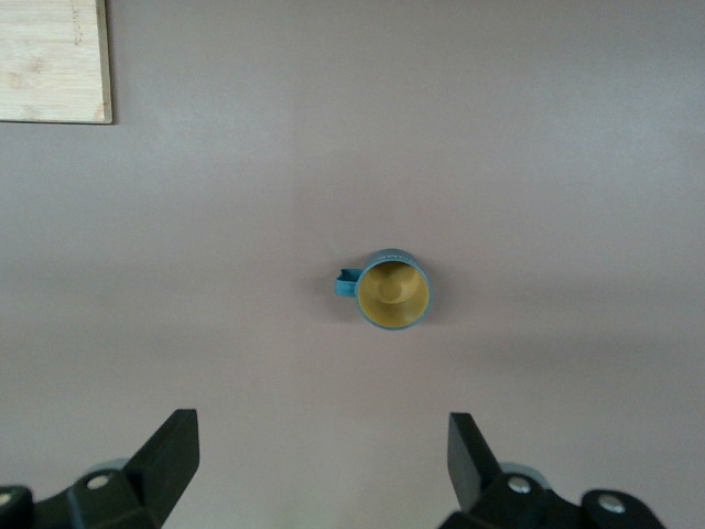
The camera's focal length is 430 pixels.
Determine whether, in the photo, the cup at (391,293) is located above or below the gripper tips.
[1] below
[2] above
2

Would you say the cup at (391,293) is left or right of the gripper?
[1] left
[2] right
2

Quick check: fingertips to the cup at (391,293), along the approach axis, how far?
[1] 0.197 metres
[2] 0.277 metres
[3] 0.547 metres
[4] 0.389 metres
4

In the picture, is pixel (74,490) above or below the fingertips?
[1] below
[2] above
1

